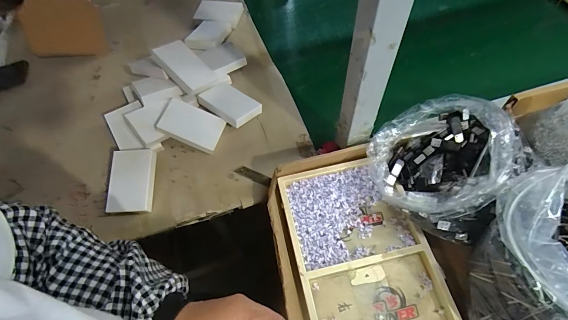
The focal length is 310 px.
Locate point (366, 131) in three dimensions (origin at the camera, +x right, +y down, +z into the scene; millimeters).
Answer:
(132, -45, 501)

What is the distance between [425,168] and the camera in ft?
1.686

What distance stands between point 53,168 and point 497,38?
995mm

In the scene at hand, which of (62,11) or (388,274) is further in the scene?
(62,11)

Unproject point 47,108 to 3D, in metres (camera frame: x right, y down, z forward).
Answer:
(-0.523, -0.114, 0.693)

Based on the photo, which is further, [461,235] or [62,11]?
[62,11]

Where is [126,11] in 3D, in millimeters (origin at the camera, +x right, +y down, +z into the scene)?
(-428, -404, 853)

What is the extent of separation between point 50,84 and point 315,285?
2.447ft

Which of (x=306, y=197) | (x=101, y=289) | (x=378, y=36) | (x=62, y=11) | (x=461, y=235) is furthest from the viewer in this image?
(x=62, y=11)

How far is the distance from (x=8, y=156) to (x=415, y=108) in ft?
2.689

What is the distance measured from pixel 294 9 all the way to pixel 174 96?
0.427 m

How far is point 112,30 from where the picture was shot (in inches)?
33.20

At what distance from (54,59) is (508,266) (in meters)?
1.000

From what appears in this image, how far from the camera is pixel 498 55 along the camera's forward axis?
0.689 m

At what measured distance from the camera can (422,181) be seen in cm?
49.7

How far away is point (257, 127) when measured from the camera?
0.631 m

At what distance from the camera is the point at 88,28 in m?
0.740

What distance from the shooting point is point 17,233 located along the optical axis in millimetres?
276

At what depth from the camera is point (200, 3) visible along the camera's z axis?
813 mm

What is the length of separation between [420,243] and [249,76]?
0.472 metres

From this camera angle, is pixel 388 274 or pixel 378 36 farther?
pixel 388 274

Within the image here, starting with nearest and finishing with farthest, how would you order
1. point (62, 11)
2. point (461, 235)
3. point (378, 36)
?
point (378, 36) < point (461, 235) < point (62, 11)

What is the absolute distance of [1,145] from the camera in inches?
26.42
